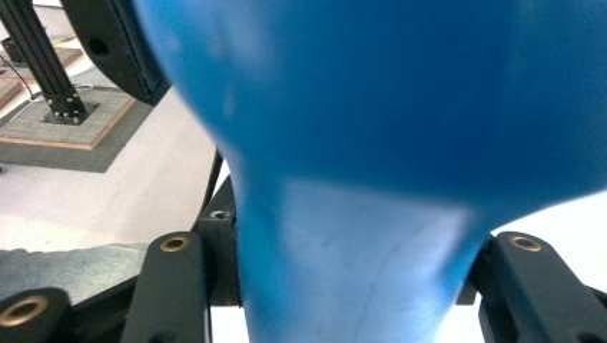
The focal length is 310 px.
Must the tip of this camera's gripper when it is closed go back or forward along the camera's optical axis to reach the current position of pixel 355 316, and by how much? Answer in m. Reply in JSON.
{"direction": "back", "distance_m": 0.038}

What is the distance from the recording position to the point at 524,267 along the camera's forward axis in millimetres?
65

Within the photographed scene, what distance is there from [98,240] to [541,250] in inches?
48.30

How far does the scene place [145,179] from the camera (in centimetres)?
124.5

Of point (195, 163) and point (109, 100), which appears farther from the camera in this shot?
point (109, 100)

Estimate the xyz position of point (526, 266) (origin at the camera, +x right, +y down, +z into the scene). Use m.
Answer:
(0.047, 0.020, 0.065)

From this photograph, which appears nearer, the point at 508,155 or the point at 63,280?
the point at 508,155

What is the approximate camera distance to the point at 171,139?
1.437 meters

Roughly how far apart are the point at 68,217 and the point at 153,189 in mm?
291

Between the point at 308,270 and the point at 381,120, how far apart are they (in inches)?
1.49

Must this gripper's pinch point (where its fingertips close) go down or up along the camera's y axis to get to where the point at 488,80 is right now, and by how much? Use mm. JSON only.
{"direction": "up", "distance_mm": 19}

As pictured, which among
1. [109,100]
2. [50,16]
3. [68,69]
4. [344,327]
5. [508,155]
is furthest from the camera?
[50,16]

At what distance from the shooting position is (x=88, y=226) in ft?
3.499

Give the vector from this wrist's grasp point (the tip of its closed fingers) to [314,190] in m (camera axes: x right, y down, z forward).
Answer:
(-0.007, -0.003, -0.057)

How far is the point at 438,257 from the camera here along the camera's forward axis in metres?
0.065

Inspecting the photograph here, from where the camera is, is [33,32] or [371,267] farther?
[33,32]

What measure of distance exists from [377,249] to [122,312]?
0.185ft

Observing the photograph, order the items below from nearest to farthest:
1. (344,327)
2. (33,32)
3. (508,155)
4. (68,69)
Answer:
(508,155) < (344,327) < (33,32) < (68,69)

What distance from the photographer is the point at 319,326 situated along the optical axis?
0.077 metres

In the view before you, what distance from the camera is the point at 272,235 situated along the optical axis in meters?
0.065

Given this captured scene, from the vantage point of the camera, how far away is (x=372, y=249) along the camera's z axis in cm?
6.2

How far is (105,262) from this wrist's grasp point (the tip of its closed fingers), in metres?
0.336

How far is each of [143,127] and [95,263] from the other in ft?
4.271

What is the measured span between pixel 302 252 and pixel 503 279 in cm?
4.4

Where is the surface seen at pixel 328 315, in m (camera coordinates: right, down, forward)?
(0.006, 0.035, 0.075)

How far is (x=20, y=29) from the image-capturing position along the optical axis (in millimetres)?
1244

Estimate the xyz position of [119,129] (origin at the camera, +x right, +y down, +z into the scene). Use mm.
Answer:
(-870, -198, 1467)
